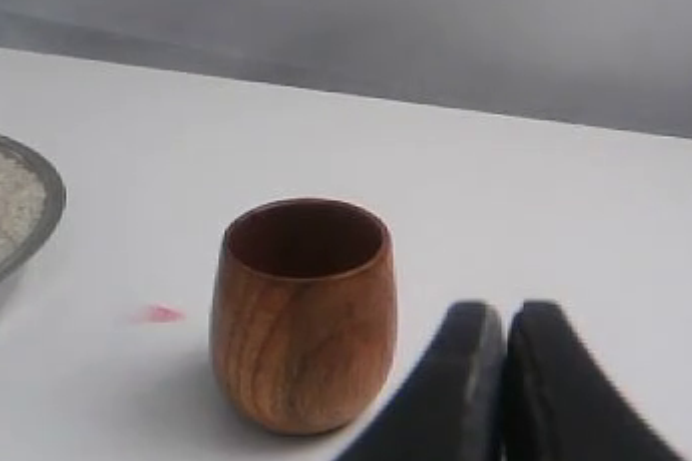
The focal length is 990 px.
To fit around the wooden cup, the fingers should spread 3 inches.
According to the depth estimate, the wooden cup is 14 inches from the camera.
